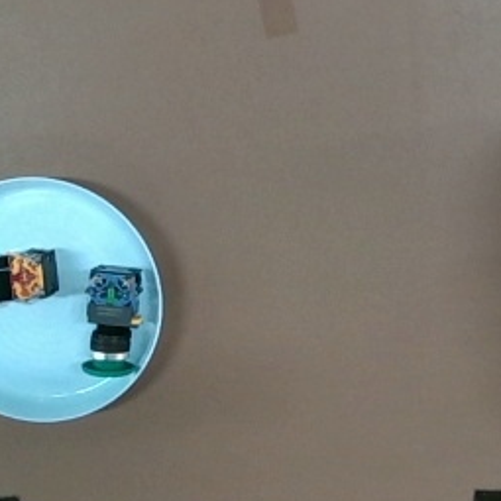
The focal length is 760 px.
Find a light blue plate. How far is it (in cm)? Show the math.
Pixel: (12, 358)
Edges: (37, 177), (37, 421)
Apparent size = 421 - 177 = 244 px
Real size: about 18.5 cm
Distance = focal length * real size / apparent size = 760 * 18.5 / 244 = 57.6 cm
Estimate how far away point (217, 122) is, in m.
0.560
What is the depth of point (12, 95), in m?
0.562
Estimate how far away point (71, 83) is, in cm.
56.0
